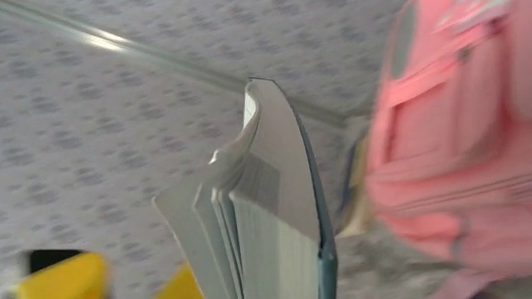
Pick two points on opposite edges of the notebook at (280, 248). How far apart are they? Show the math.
Actual size ≈ 2.2 cm
Opposite edges: (199, 286), (330, 225)
Size in pixels = sqrt((330 - 199)^2 + (286 - 225)^2) = 145 px
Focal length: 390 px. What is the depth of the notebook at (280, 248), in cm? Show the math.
Distance from the camera = focal length * actual size / size in pixels = 390 * 2.2 / 145 = 5.9 cm
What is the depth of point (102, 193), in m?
0.750
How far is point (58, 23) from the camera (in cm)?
81.6
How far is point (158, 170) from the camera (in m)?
0.796
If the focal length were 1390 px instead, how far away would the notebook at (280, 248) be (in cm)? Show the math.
Distance from the camera = focal length * actual size / size in pixels = 1390 * 2.2 / 145 = 21.1 cm
